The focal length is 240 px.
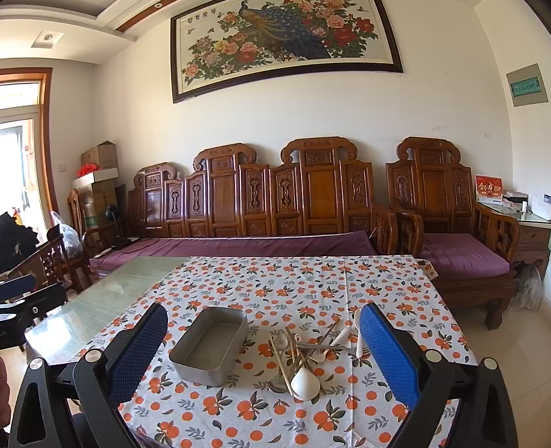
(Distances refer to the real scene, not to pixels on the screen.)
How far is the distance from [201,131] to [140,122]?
2.391ft

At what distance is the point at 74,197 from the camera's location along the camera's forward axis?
1.553 meters

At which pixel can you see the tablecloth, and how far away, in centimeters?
(304,289), 71.5 centimeters

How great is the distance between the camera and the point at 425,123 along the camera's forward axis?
1319mm

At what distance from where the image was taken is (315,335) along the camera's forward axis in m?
0.506

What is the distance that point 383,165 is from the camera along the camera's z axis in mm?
1481

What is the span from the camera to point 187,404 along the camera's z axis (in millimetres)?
323

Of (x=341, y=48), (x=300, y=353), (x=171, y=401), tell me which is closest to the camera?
(x=171, y=401)

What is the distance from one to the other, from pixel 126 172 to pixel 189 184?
2.801ft

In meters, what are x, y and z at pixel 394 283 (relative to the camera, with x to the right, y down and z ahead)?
(0.390, 0.184, 0.678)

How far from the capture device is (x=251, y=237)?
1.646 meters

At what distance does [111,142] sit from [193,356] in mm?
2436

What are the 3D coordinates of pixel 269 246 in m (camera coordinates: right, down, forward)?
(-0.034, 0.135, 1.415)

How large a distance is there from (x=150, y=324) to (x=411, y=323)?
1.961ft

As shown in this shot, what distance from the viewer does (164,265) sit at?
100.1 centimetres

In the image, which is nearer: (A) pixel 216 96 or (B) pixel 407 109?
(B) pixel 407 109

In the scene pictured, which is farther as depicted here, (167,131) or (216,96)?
(167,131)

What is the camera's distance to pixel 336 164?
1505 mm

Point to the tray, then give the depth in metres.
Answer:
[208, 350], 0.475 metres
